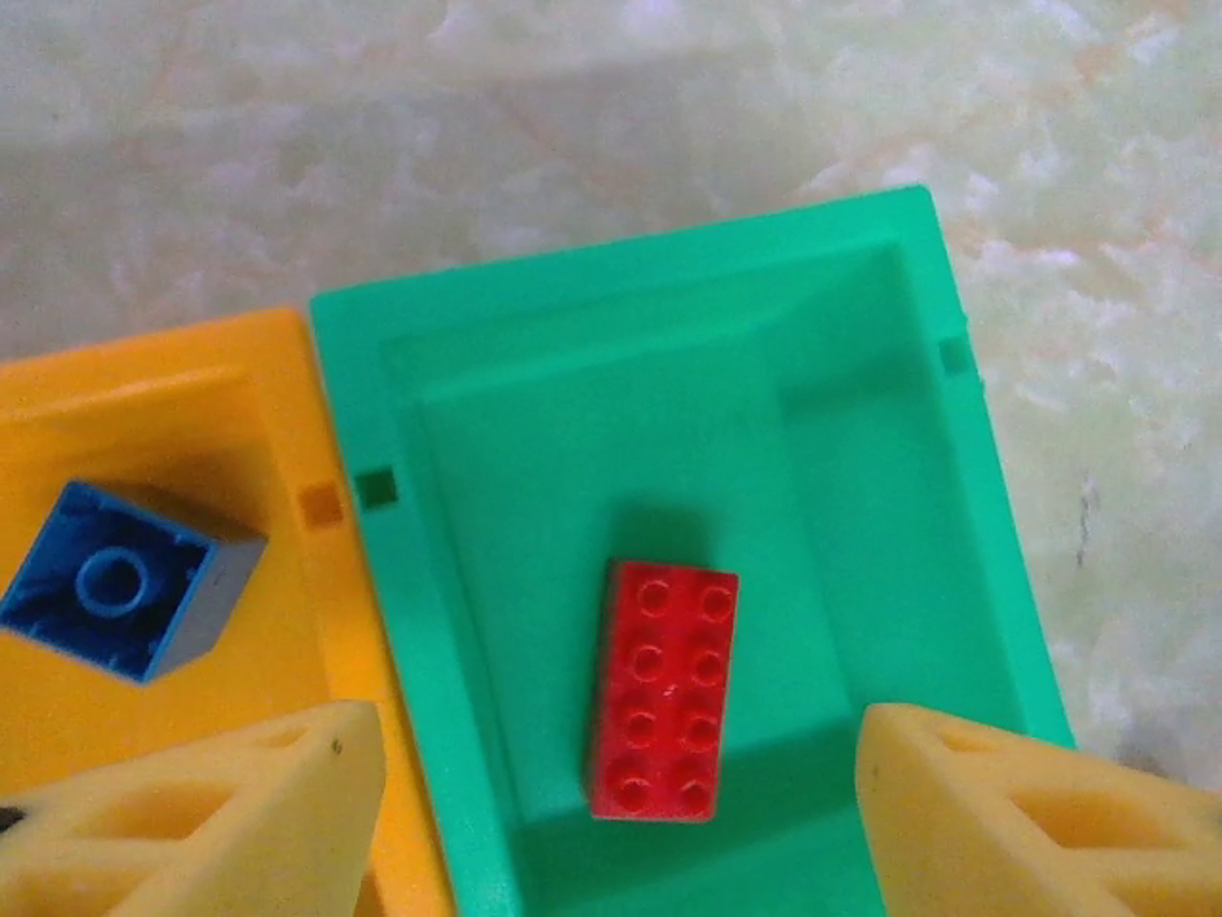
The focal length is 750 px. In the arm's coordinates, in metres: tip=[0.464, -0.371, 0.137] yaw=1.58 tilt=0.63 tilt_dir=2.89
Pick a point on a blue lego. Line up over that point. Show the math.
Blue lego: at (128, 583)
Going straight down, the gripper lands at: (544, 604)
Gap right in the picture ≈ -0.092 m
Gap up in the picture ≈ 0.008 m
Picture right, in the arm's axes = (cos(yaw), sin(yaw)) = (cos(1.58), sin(1.58)) = (-0.009, 1.000)
Picture up, in the arm's axes = (-sin(yaw), cos(yaw)) = (-1.000, -0.009)
Move = gap right · picture right + gap up · picture up = -0.092 · (-0.009, 1.000) + 0.008 · (-1.000, -0.009) = (-0.007, -0.092) m
Goal = tip + move = (0.464, -0.371) + (-0.007, -0.092) = (0.457, -0.463) m
Distance to move = √((-0.007)² + (-0.092)²) = 0.092 m
Already lined up (within 0.02 m)? 0.092 ≥ 0.02, so no
